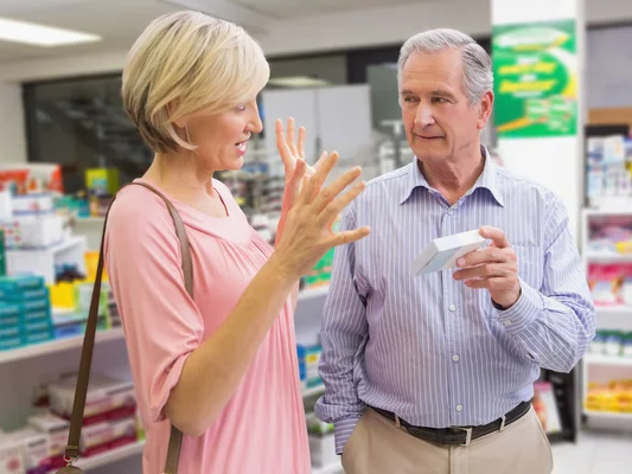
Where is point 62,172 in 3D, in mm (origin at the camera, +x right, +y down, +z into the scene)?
(-3681, -938, 10841)

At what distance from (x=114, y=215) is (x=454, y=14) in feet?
24.7

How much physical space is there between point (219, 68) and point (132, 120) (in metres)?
0.21

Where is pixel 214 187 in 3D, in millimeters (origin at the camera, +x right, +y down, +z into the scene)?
(-217, -105, 1587)

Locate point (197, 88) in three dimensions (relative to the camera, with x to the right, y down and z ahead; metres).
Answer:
(-0.20, -0.26, 1.28)

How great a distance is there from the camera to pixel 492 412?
185cm

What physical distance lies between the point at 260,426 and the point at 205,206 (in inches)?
17.1

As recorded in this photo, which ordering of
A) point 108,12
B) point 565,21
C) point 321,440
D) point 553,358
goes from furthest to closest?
point 108,12 → point 565,21 → point 321,440 → point 553,358

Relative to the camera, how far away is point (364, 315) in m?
2.01

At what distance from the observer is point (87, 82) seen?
11.9 metres

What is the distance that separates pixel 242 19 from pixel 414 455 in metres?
7.46

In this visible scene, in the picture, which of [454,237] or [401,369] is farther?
[401,369]

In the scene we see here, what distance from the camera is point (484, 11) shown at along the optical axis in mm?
7998

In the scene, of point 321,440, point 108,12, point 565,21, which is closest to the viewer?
point 321,440

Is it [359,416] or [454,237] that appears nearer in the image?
[454,237]

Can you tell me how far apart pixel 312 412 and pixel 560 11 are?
3.25 metres

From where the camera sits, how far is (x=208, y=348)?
1.22 m

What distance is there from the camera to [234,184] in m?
4.76

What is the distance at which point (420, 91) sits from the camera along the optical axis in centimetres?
182

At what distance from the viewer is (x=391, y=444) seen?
75.2 inches

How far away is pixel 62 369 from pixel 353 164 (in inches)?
217

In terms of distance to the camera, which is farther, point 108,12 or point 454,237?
point 108,12

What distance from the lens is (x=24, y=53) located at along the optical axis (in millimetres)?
11189
